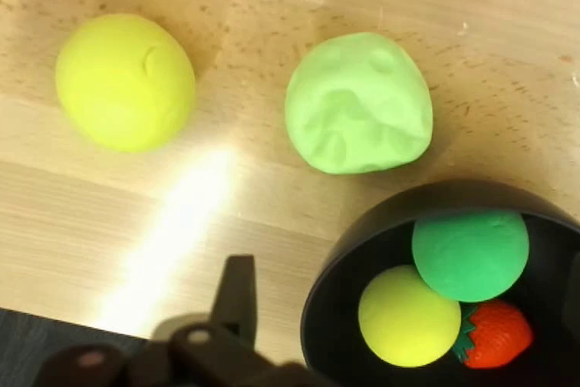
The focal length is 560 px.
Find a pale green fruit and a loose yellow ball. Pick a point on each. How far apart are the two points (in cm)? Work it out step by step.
Pale green fruit: at (360, 104), depth ≈ 23.6 cm
Loose yellow ball: at (126, 83), depth ≈ 23.4 cm
Offset in the image plane ≈ 9.8 cm
Depth offset = 23.6 - 23.4 = 0.2 cm
Total distance = √(offset in the image plane² + depth offset²) = √(9.8² + 0.2²) = 9.8 cm
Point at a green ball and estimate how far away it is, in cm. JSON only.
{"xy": [471, 256], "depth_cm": 26.4}
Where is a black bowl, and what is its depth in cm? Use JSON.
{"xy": [333, 325], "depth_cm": 32.4}
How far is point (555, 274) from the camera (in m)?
0.32
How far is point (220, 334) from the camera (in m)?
0.11
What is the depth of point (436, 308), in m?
0.30
